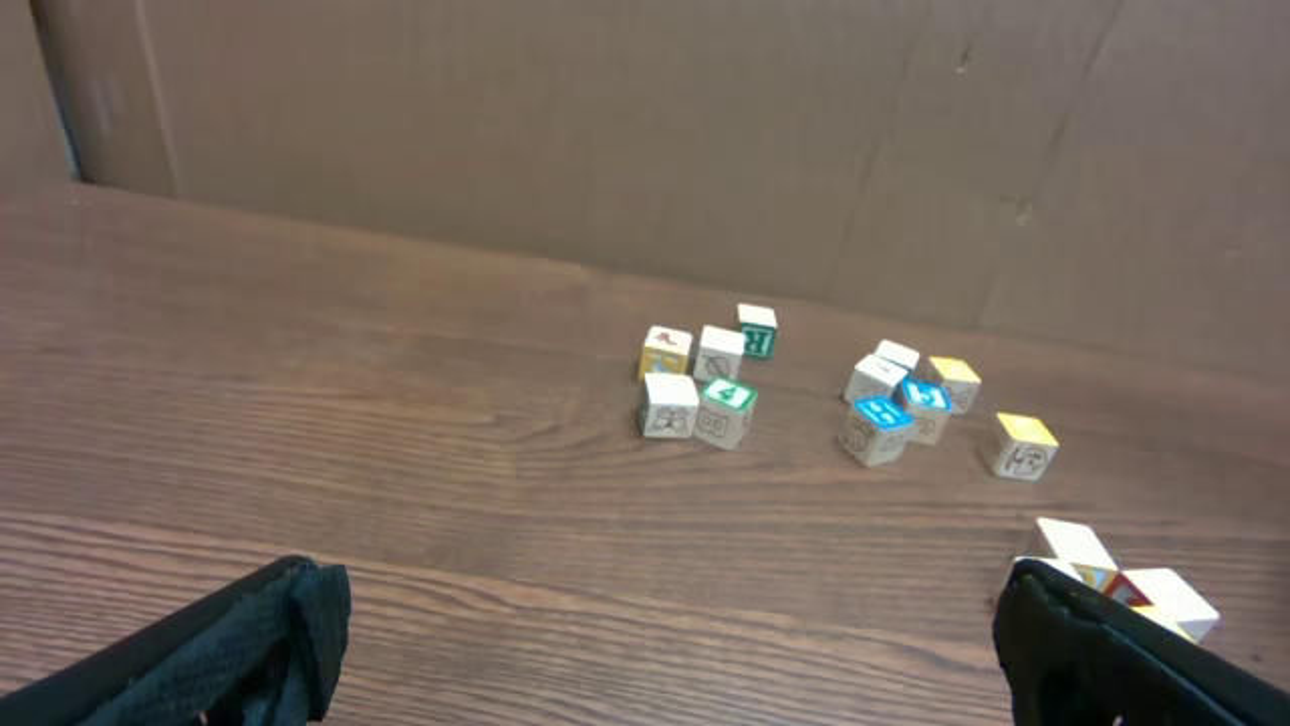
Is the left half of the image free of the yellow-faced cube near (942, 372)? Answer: yes
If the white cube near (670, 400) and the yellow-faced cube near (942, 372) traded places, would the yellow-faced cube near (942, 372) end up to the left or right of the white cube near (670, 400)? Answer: left
